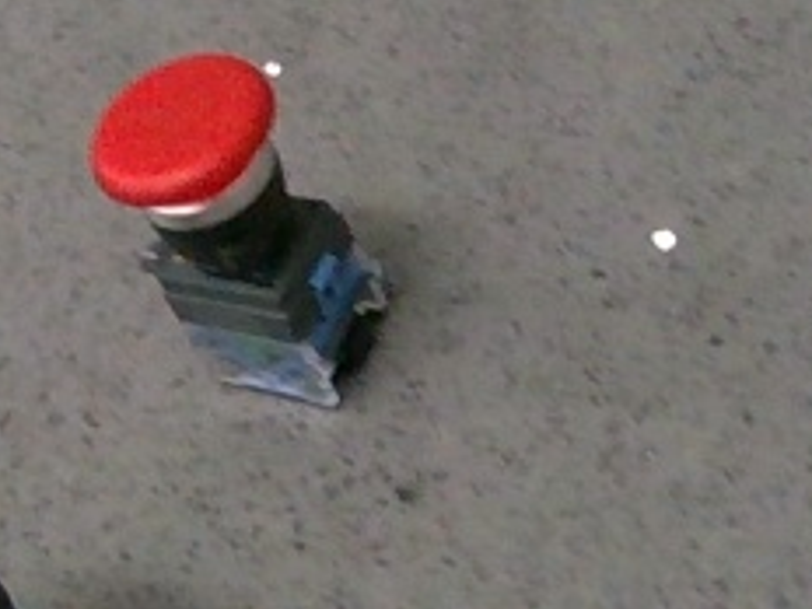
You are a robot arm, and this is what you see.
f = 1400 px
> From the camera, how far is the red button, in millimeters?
The red button sits about 263 mm away.
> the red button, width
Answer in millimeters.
About 37 mm.
